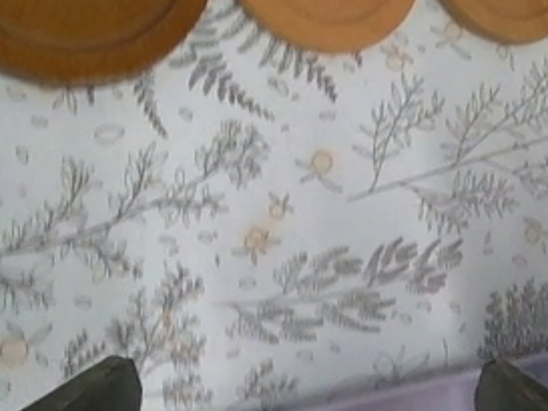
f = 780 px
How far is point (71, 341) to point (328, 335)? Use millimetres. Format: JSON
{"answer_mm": 98}

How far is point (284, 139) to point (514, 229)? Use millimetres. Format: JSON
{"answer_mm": 115}

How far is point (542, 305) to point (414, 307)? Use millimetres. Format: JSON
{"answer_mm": 67}

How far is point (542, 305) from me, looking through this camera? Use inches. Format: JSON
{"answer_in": 13.6}

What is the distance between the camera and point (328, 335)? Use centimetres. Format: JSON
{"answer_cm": 30.6}

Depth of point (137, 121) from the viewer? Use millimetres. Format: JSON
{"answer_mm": 289}

